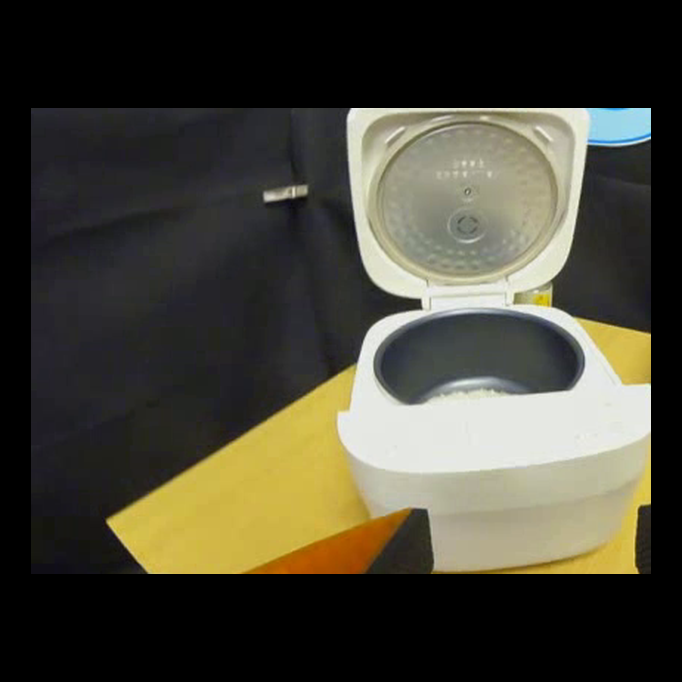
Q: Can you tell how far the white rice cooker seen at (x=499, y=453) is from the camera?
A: approx. 26.5 centimetres
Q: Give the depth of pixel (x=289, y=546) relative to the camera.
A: approx. 43.6 centimetres
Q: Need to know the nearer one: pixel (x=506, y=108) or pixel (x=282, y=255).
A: pixel (x=506, y=108)
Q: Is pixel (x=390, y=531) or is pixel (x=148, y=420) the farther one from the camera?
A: pixel (x=148, y=420)
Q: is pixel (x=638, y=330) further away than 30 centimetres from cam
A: yes
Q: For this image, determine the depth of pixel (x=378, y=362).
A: approx. 44.6 centimetres
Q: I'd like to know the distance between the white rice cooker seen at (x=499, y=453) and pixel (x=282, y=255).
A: approx. 87.7 centimetres
